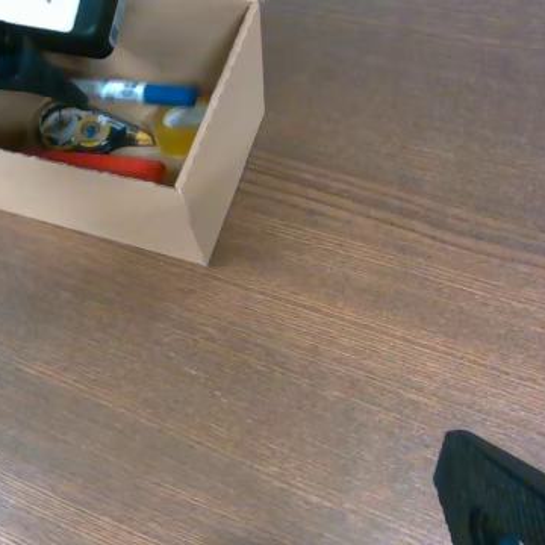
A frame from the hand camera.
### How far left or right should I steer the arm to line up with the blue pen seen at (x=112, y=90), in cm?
left: 7.2

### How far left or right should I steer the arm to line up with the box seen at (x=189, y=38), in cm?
left: 1.2

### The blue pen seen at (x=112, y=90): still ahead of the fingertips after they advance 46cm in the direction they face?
no

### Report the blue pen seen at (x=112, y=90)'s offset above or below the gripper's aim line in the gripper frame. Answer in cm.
up: 4.1

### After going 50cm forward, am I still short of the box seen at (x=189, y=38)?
no

